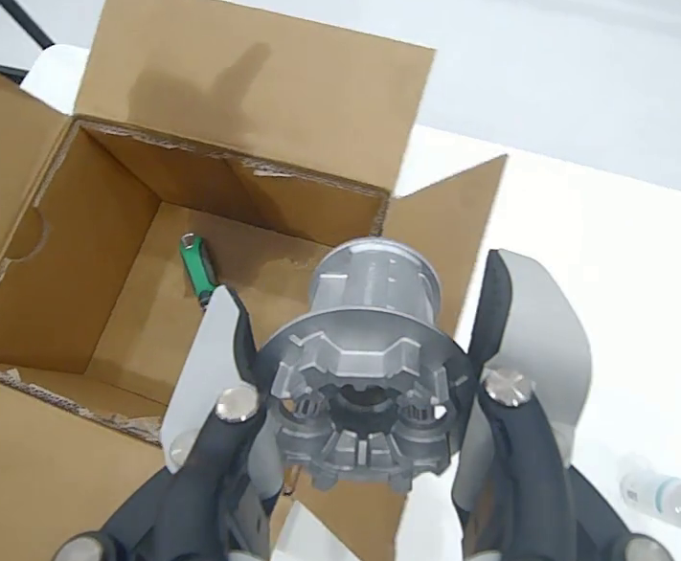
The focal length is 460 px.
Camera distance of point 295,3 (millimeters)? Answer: 1448 millimeters
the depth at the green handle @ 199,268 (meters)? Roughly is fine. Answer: 0.51 meters
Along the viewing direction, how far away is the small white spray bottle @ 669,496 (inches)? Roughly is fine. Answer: 14 inches
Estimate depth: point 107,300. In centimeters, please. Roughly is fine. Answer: 54 centimeters
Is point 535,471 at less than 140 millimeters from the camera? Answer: yes
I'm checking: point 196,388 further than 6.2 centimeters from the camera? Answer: yes
